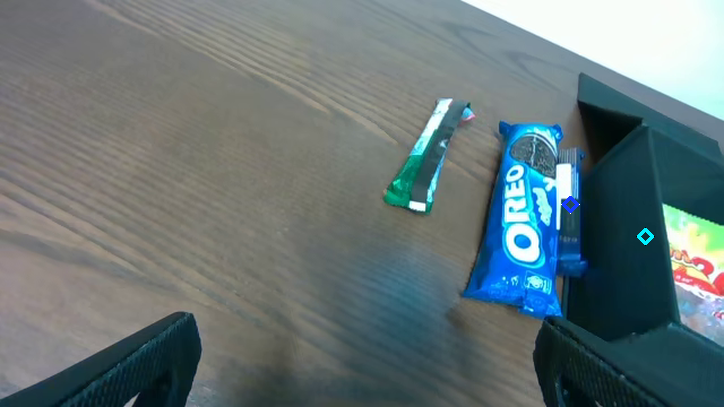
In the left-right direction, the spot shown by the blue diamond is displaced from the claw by 15.7 cm to the right.
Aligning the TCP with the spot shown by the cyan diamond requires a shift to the right.
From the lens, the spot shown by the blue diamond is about 27.8 cm away.
